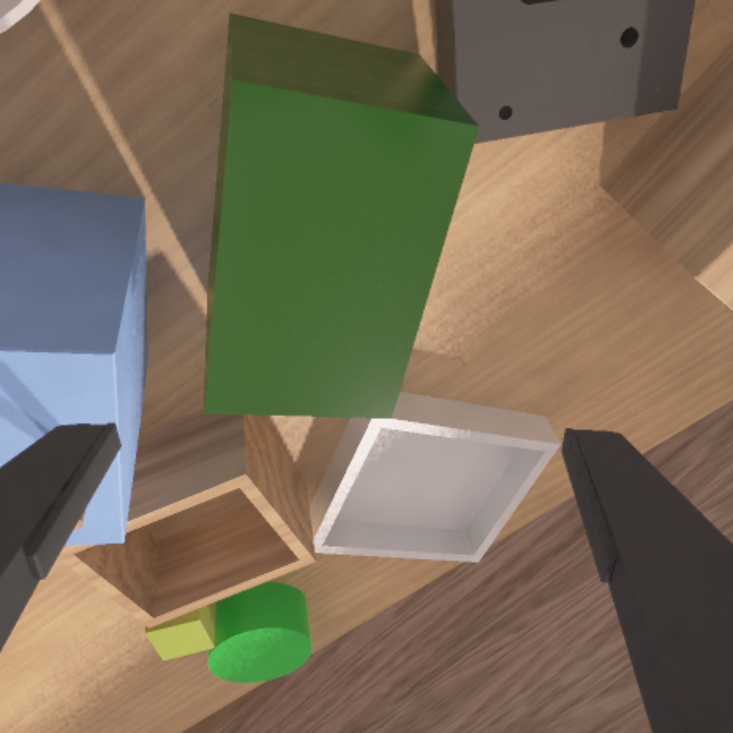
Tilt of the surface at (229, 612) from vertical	0 degrees
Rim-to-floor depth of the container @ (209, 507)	0.04 m
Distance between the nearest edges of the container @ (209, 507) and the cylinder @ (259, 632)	0.05 m
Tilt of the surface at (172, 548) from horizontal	90 degrees
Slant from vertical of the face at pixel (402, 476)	90 degrees
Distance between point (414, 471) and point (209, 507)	0.09 m
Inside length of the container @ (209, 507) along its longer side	0.06 m
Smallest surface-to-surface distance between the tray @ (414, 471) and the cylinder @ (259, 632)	0.05 m
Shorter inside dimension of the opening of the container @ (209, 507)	0.05 m
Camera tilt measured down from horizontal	50 degrees
